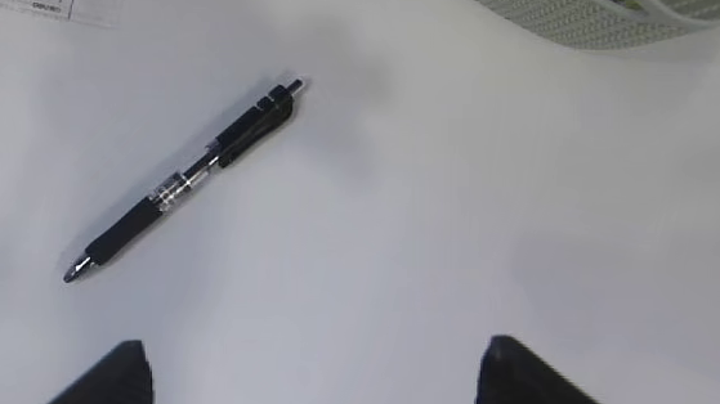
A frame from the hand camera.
Question: How far does the hand have to reach forward to get level with the pen at column 182, row 179 in mm? Return JSON.
Answer: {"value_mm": 187}

Question: Does the pen at column 182, row 179 appear on the left or right relative to the tool tip? Return JSON.
Answer: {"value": "left"}

